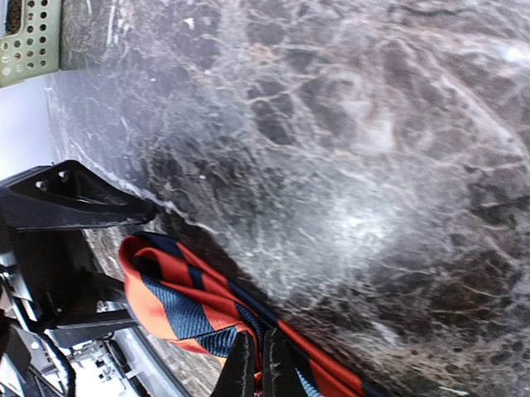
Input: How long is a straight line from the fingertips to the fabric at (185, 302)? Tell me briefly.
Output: approx 3.1 cm
